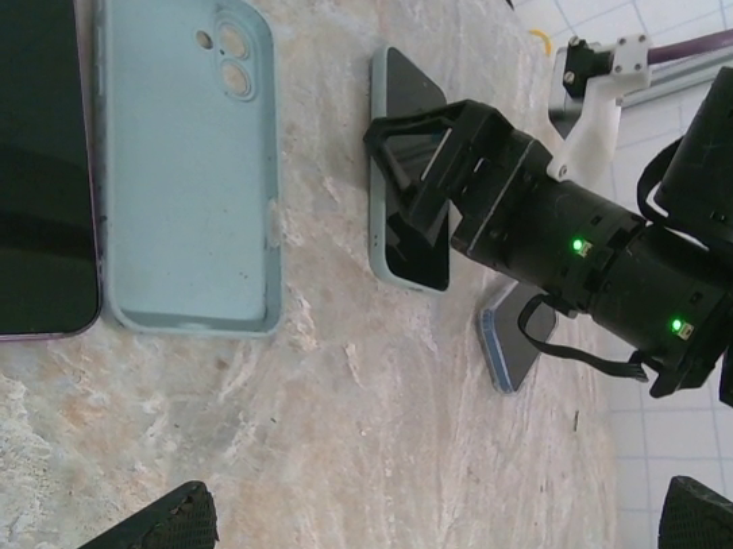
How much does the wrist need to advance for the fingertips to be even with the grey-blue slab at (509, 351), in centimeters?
28.5cm.

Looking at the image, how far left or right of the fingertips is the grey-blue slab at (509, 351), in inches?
That's 2.3in to the right.

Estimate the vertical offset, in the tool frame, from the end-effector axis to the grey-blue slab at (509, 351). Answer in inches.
The TCP, moving up or down in the gripper frame to center on the grey-blue slab at (509, 351), needs to go 5.2in down.

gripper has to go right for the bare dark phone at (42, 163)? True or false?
false

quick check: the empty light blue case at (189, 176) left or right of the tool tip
The empty light blue case at (189, 176)? left.

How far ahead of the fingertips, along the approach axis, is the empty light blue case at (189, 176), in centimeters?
Still 14.5cm.

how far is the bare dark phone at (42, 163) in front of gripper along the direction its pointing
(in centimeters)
That'd be 9.5cm.

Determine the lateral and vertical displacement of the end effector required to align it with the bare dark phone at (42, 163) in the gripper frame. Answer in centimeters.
Move the gripper 12.0cm to the left and 4.4cm up.

